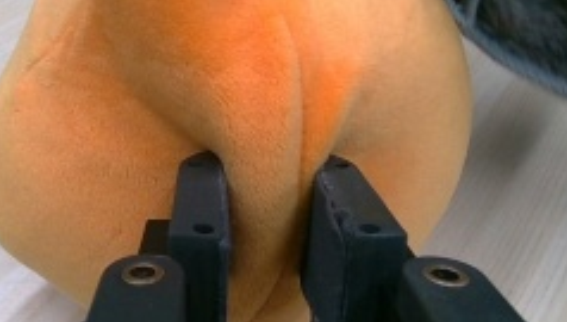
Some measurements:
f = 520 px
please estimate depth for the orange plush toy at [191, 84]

3.6 inches

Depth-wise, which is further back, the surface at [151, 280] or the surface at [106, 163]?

the surface at [106, 163]

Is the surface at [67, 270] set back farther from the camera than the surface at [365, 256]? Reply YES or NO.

YES

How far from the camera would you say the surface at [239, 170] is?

3.7 inches

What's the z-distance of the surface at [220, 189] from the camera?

3.5 inches

